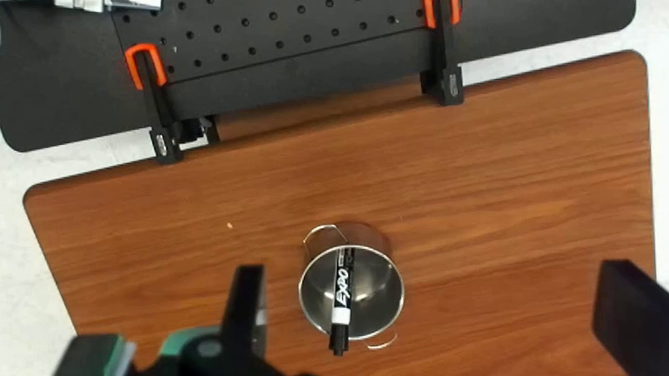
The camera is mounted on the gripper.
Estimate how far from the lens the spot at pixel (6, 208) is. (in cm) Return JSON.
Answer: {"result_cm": 140.8}
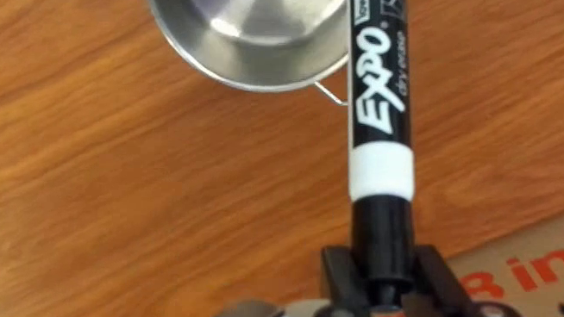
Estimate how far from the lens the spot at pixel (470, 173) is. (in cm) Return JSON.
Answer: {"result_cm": 36.2}
